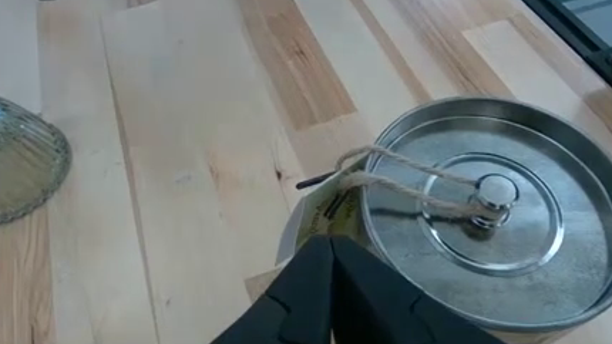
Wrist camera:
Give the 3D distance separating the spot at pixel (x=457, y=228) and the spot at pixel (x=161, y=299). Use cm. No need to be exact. roughly 15 centimeters
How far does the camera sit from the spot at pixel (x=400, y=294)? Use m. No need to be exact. 0.07 meters from the camera.
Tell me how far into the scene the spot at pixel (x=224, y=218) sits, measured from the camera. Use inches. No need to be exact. The spot at pixel (x=224, y=218) sits about 10 inches away.
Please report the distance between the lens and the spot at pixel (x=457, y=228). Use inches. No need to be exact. Maybe 5 inches.
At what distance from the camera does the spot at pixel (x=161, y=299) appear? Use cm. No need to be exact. Estimated at 22 centimeters.
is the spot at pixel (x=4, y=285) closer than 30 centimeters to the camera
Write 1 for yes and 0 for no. 1
